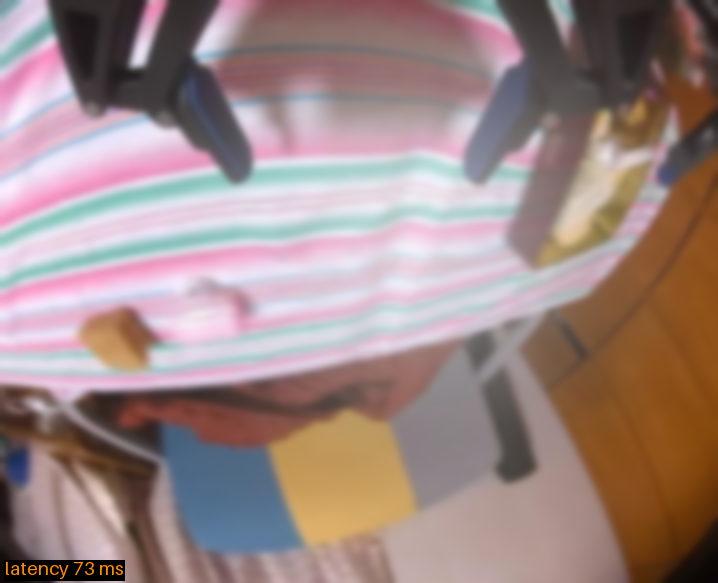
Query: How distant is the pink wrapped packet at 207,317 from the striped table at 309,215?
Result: The distance is about 115 millimeters.
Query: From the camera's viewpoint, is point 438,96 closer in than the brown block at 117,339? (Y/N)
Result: Y
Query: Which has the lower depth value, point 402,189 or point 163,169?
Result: Point 163,169 is closest.
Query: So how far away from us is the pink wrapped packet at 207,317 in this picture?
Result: Roughly 211 millimeters from the viewpoint.
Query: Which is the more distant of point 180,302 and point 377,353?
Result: Point 377,353, I'd say.
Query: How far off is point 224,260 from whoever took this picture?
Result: Maybe 209 millimeters.
